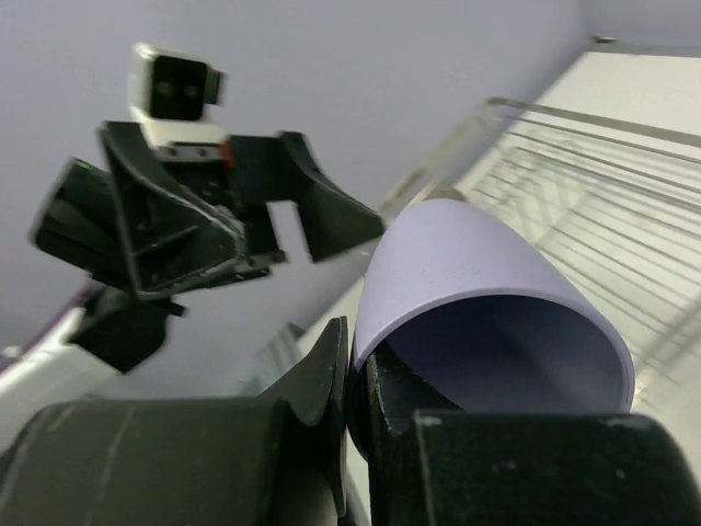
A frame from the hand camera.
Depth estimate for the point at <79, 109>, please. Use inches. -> about 20.9 in
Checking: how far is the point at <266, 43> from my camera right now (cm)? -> about 57.0 cm
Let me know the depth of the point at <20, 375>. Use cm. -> about 34.9 cm
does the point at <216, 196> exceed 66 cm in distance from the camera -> no
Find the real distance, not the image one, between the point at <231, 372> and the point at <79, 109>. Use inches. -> about 19.5 in
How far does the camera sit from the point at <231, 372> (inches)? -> about 32.0 in
